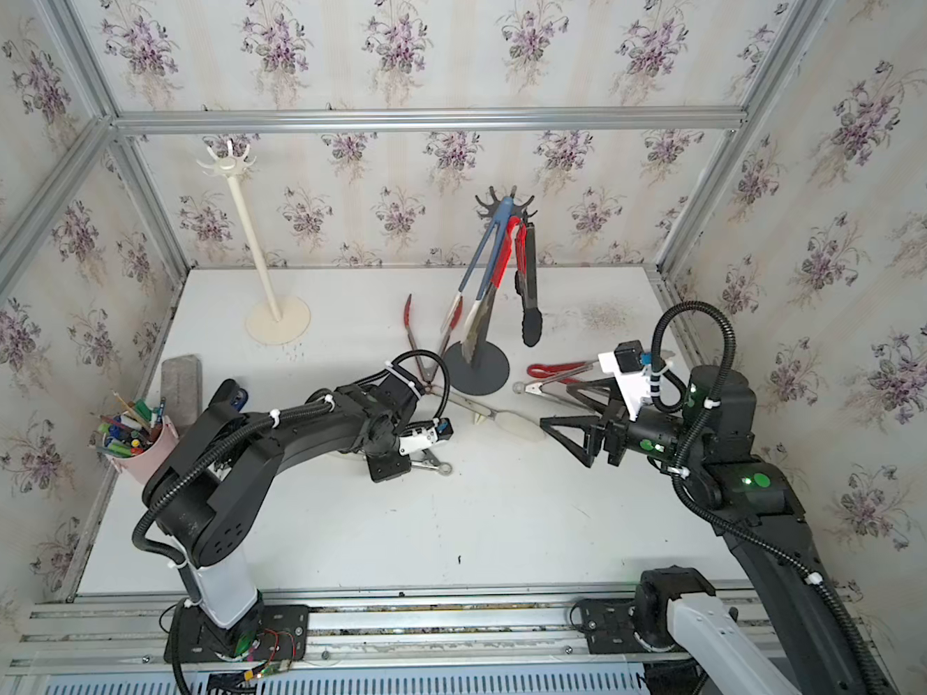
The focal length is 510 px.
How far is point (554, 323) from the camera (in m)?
1.140
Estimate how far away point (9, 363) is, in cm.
74.1
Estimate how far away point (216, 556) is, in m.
0.472
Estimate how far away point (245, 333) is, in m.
1.106
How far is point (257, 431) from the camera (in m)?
0.506
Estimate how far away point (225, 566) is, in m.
0.542
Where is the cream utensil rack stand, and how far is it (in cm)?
(275, 321), 112.0 cm
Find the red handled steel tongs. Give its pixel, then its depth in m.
(481, 310), 0.842 m
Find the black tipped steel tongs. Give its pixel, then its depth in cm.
(527, 282), 80.4 cm
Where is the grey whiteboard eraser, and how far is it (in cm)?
(181, 386), 98.3 cm
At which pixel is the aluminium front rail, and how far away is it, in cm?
(526, 629), 76.3 cm
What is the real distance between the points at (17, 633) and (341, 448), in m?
0.584
